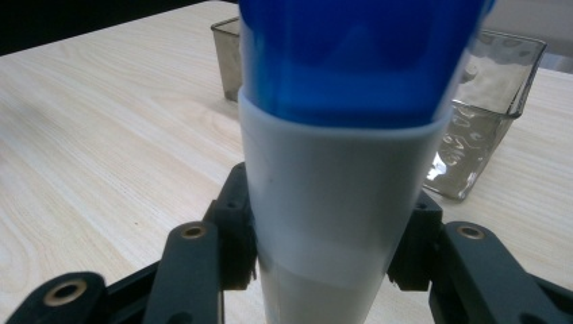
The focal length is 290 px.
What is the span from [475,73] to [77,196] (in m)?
0.382

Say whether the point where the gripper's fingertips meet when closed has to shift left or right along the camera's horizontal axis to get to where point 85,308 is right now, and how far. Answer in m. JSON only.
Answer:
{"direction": "left", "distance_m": 0.043}

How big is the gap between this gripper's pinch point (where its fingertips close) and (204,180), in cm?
14.5

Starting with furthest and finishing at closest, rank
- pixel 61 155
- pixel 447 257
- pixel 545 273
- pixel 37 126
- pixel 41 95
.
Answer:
pixel 41 95 → pixel 37 126 → pixel 61 155 → pixel 545 273 → pixel 447 257

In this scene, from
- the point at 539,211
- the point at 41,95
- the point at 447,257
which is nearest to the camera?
the point at 447,257

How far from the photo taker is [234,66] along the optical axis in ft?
0.948

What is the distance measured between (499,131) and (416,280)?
137mm

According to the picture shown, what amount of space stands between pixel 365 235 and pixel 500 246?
29mm

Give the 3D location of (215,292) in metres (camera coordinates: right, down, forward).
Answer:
(-0.012, 0.023, 0.051)

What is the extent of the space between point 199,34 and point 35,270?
0.421m

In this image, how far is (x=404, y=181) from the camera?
0.058 metres

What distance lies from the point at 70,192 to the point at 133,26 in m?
0.413

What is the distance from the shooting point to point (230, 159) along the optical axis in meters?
0.254

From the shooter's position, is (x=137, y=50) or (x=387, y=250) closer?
(x=387, y=250)

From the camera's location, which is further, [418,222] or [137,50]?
[137,50]

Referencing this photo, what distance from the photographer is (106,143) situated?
27.3cm

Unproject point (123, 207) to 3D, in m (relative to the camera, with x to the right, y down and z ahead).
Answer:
(-0.120, 0.034, 0.216)

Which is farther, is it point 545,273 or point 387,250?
point 545,273

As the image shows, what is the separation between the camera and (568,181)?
233 mm

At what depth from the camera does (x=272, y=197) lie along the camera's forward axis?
2.47 inches

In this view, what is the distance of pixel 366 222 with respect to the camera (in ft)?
0.202

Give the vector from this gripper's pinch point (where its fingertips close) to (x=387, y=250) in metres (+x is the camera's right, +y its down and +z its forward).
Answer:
(0.016, 0.015, -0.042)

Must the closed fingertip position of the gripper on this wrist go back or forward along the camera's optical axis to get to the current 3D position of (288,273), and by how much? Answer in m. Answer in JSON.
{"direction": "back", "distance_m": 0.040}

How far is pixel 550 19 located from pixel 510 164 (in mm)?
1370

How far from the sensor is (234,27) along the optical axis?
0.990ft

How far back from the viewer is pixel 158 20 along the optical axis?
21.67 inches

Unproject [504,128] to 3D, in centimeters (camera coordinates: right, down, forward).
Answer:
(12.7, -1.9, 16.9)
